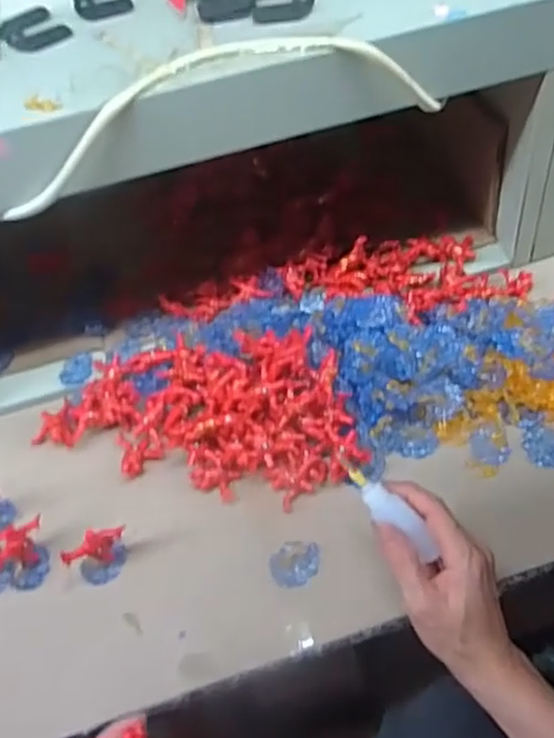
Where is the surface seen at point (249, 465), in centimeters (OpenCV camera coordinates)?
(-2.3, 7.6, 55.5)

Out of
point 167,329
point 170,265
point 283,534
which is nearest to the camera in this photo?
point 283,534

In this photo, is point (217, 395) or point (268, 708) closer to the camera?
point (217, 395)

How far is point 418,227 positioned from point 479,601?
398mm

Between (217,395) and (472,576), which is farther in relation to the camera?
(217,395)

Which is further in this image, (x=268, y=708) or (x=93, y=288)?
(x=268, y=708)

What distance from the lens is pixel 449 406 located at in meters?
0.577

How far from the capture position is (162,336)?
664mm

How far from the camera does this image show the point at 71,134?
45.2 centimetres

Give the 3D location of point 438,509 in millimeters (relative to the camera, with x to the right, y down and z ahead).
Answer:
(107, 91, 456)

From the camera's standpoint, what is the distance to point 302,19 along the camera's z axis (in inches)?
19.54

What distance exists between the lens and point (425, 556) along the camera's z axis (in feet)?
1.492

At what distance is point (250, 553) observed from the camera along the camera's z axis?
1.774 ft

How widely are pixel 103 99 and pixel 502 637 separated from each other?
1.472ft

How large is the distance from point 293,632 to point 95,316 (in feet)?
1.181

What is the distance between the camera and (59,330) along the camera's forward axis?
0.690m

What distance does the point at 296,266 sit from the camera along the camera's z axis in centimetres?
67.0

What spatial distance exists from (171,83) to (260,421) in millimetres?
274

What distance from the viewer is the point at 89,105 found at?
17.82 inches

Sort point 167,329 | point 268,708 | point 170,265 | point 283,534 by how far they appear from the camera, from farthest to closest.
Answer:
1. point 268,708
2. point 170,265
3. point 167,329
4. point 283,534

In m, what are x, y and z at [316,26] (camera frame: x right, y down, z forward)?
(0.029, -0.256, 0.490)

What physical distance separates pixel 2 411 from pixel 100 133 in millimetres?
308

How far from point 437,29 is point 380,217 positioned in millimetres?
252
